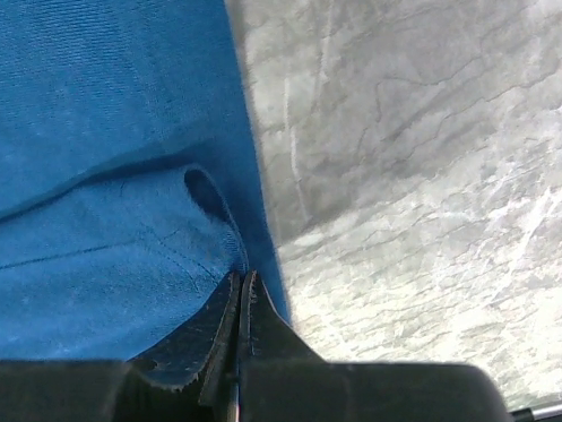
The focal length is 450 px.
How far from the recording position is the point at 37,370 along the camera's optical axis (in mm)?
32

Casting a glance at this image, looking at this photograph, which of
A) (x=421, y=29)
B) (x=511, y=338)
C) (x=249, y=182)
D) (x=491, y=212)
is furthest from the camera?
(x=511, y=338)

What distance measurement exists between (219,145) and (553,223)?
0.123 m

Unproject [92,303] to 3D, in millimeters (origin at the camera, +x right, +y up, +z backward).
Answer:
(-71, -35, -163)

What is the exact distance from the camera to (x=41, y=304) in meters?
0.161

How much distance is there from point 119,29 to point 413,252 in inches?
4.79

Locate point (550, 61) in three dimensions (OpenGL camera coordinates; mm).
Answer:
(71, 39, -122)

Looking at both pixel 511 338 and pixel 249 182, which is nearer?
pixel 249 182

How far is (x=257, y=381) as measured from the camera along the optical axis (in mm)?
32

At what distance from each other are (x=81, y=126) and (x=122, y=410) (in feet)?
0.333

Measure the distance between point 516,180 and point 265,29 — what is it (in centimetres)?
9.5

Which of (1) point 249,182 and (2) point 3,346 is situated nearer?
(1) point 249,182

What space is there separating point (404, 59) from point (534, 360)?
18.7 centimetres

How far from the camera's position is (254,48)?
0.111 metres

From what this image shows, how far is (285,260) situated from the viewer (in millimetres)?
162

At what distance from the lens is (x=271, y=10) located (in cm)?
10.6

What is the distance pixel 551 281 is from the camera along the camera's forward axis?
185mm

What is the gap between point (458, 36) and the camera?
0.115m

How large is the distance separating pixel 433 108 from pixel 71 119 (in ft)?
0.326

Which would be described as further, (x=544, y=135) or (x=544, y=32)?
(x=544, y=135)

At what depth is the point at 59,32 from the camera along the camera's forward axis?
0.102 meters

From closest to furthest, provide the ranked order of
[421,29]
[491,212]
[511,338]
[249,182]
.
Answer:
[421,29]
[249,182]
[491,212]
[511,338]

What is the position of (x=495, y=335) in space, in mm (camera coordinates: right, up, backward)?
(100, -58, -209)
